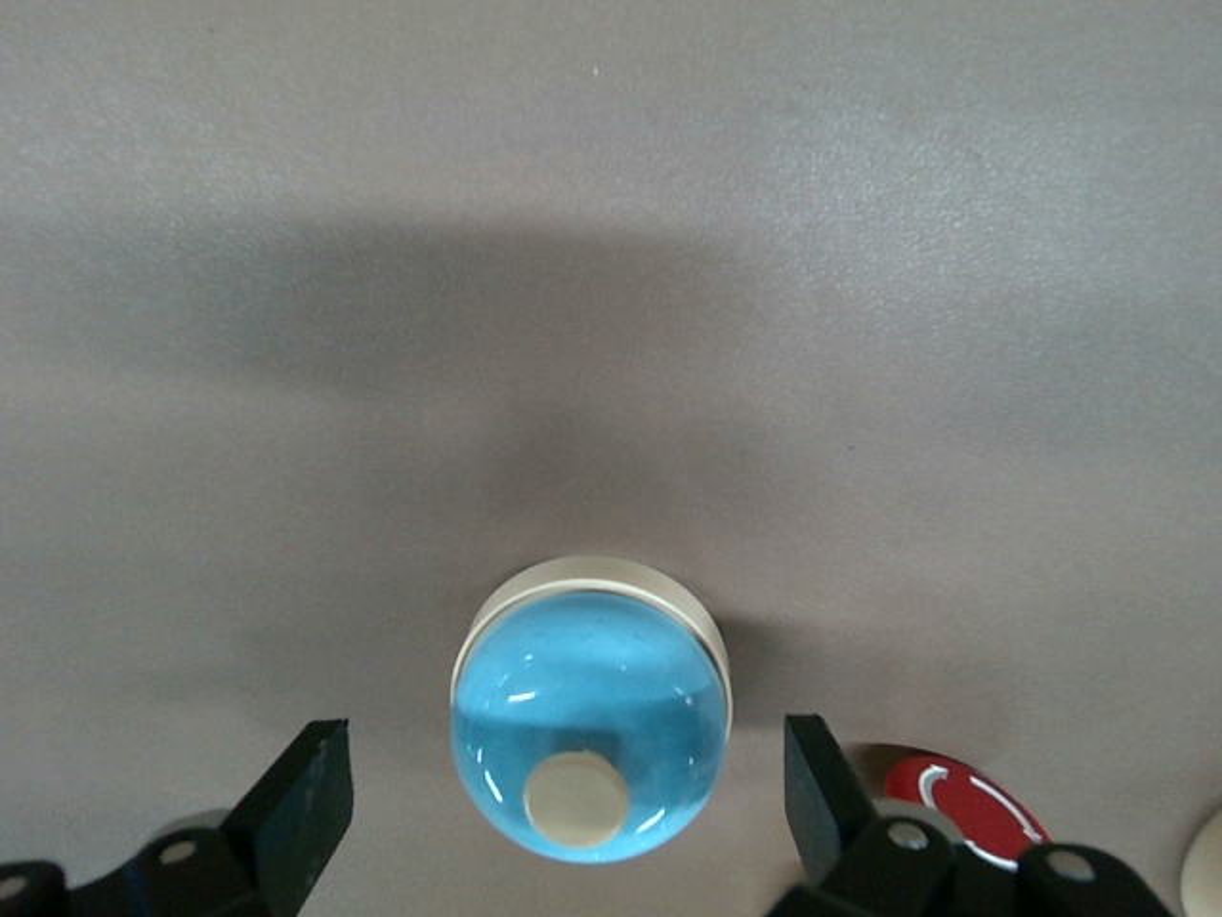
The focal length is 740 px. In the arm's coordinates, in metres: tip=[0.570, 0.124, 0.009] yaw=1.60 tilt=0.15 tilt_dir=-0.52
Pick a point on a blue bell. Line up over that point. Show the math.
Blue bell: at (590, 707)
Spot straight below the gripper: (566, 730)
Error right in the image ~ 0.008 m
Error up in the image ~ 0.019 m
Image right, in the arm's axes = (cos(yaw), sin(yaw)) = (cos(1.60), sin(1.60)) = (-0.029, 1.000)
Image up, in the arm's axes = (-sin(yaw), cos(yaw)) = (-1.000, -0.029)
Move = error right * image right + error up * image up = 0.008 * (-0.029, 1.000) + 0.019 * (-1.000, -0.029) = (-0.019, 0.007) m
Target = tip + move = (0.570, 0.124) + (-0.019, 0.007) = (0.551, 0.131) m
Length of the move = sqrt((-0.019)**2 + 0.007**2) = 0.02025 m
Already lined up (within 0.02 m)? 0.02025 >= 0.02, so no
